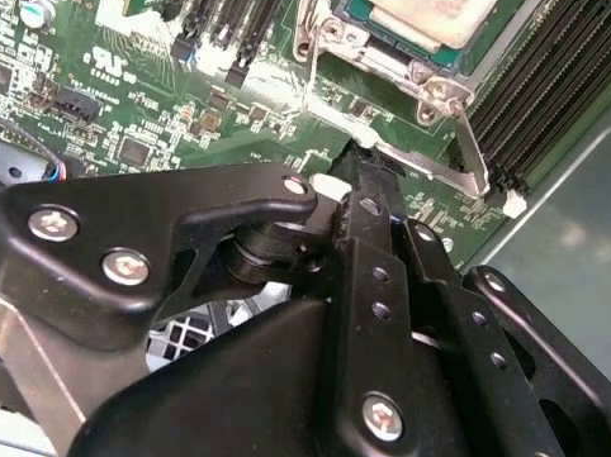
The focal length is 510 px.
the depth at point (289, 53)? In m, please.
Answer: 0.188 m
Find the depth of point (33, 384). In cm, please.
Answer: 6.8 cm
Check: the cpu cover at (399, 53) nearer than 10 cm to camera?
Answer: no
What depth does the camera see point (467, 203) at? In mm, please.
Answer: 226 mm
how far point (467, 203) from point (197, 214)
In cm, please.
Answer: 16.5 cm
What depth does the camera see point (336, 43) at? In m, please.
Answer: 0.180 m
